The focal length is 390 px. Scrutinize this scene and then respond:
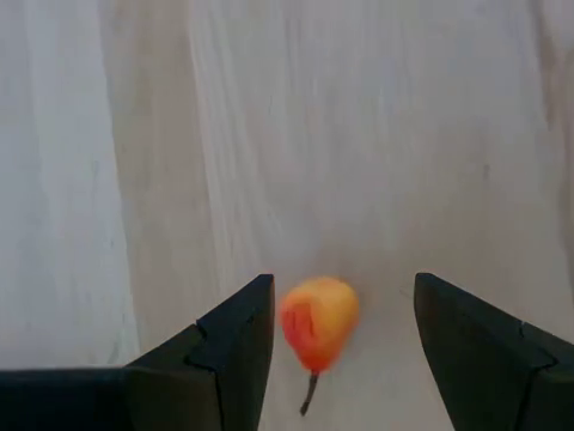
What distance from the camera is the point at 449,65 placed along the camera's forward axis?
5.79 inches

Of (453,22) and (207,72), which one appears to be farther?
(207,72)

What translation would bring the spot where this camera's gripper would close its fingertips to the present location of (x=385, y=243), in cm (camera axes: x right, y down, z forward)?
(2.4, -0.9, 4.6)

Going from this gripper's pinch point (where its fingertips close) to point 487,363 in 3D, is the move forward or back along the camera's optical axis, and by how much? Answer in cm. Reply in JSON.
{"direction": "back", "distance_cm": 4.0}

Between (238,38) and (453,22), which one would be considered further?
(238,38)

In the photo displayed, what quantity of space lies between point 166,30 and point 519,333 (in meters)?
0.189

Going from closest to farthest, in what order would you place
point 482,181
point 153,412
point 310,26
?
1. point 153,412
2. point 482,181
3. point 310,26

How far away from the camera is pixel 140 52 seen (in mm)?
191

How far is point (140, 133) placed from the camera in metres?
0.190

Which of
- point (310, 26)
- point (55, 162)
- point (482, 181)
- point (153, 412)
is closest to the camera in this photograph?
point (153, 412)

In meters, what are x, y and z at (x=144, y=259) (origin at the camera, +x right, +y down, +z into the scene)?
(-0.068, 0.021, 0.189)

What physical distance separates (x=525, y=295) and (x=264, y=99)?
13.1cm

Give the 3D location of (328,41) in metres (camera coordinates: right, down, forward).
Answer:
(0.017, -0.073, 0.162)

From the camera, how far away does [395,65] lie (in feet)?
0.504

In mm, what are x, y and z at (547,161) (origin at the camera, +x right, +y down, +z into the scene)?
(95, -20, 136)

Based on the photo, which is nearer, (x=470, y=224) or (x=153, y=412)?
(x=153, y=412)

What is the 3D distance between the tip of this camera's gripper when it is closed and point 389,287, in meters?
0.053

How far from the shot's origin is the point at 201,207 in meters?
0.180

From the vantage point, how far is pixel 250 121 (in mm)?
173

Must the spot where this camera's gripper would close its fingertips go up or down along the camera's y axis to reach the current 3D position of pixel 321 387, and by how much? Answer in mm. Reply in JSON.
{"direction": "down", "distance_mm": 53}

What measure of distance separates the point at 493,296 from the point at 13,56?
26.4 cm

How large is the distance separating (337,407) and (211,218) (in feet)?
0.324

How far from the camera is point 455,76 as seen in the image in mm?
146

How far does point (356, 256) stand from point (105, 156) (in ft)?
0.436

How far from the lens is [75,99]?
20.2 centimetres

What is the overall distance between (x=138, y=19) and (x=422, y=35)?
5.28 inches

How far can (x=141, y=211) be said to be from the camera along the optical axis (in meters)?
0.190
